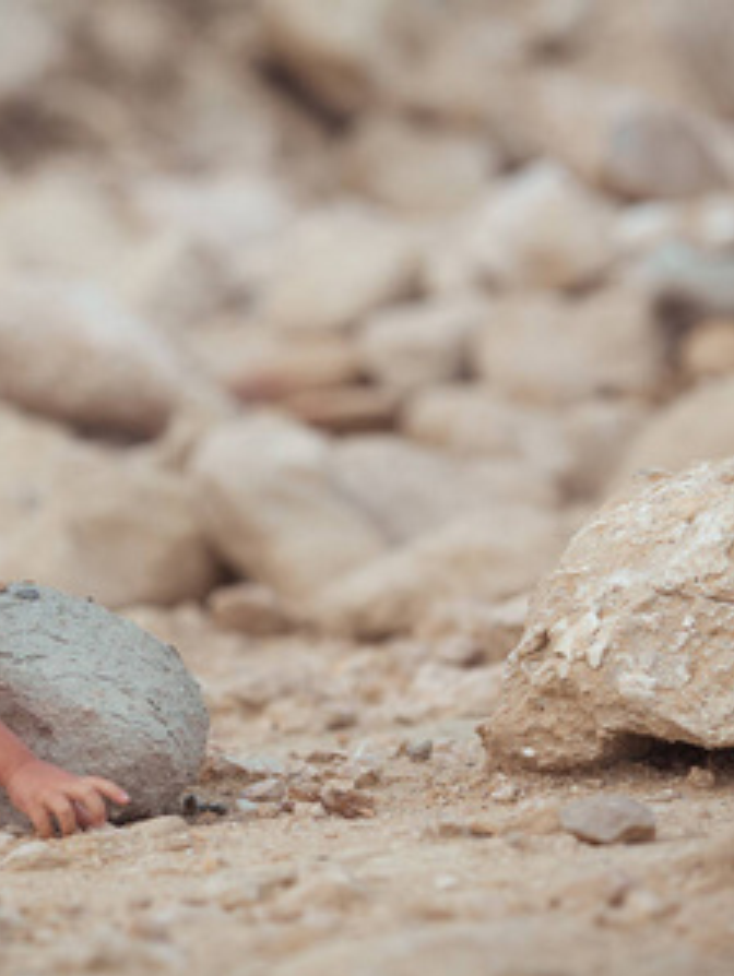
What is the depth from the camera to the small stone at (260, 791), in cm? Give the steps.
Edges: (240, 792), (285, 790)
Real span across the view ≈ 8.8 cm
Span in pixels = √((285 − 240)² + (792 − 790)²) = 45 px
Focal length ≈ 3440 px
Depth = focal length × real span ÷ span in pixels = 3440 × 8.8 ÷ 45 = 672.7 cm
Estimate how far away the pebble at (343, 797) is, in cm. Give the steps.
Edges: (319, 792), (374, 811)
Real span across the view ≈ 10.8 cm
Span in pixels = √((374 − 319)² + (811 − 792)²) = 58 px
Depth = focal length × real span ÷ span in pixels = 3440 × 10.8 ÷ 58 = 640.6 cm
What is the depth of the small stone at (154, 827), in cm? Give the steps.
Edges: (131, 832), (186, 821)
Real span across the view ≈ 9.5 cm
Span in pixels = √((186 − 131)² + (832 − 821)²) = 56 px
Depth = focal length × real span ÷ span in pixels = 3440 × 9.5 ÷ 56 = 583.6 cm
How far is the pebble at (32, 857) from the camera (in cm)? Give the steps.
Edges: (4, 858), (68, 857)
Real span across the view ≈ 10.0 cm
Span in pixels = √((68 − 4)² + (858 − 857)²) = 64 px
Depth = focal length × real span ÷ span in pixels = 3440 × 10.0 ÷ 64 = 537.5 cm
